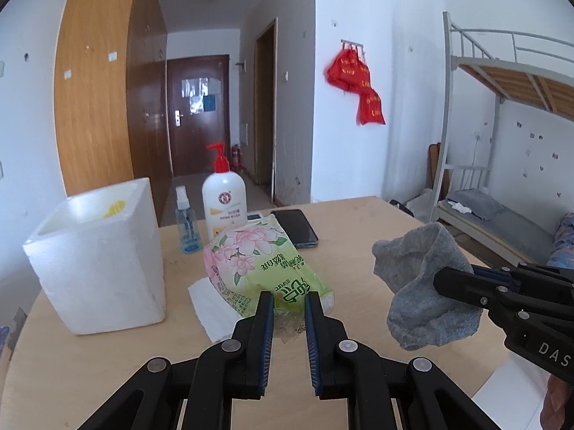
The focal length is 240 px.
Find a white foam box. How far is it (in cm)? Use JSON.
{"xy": [98, 266], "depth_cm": 22.0}
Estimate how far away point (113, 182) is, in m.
1.340
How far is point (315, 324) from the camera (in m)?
0.093
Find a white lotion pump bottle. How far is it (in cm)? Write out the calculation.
Pixel: (223, 188)
Endpoints: (202, 193), (245, 187)
Span in pixels = √((245 − 202)² + (193 − 187)²) = 43 px
True span ≈ 7.9 cm
Depth = focal length × true span ÷ span in pixels = 240 × 7.9 ÷ 43 = 44.1 cm
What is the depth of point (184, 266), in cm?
41.4
